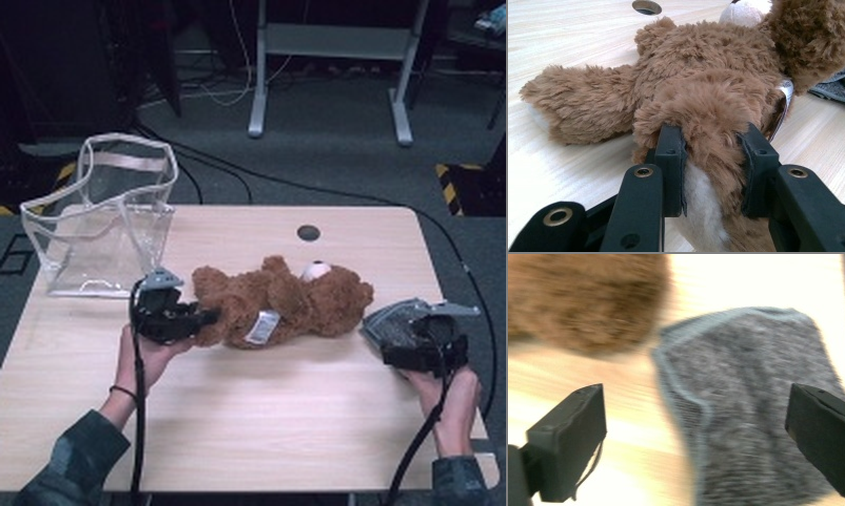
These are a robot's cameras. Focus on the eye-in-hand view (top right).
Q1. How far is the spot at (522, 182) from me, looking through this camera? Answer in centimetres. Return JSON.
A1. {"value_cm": 18.8}

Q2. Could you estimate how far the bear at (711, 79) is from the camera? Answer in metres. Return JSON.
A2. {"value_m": 0.121}

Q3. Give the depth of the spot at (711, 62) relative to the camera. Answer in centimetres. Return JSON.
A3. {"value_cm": 14.8}

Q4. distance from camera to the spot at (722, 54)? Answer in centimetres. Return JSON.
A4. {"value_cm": 15.5}

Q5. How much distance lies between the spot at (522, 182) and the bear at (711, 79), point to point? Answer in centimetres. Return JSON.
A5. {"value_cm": 17.3}

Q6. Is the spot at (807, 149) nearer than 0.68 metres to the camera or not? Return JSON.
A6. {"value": true}

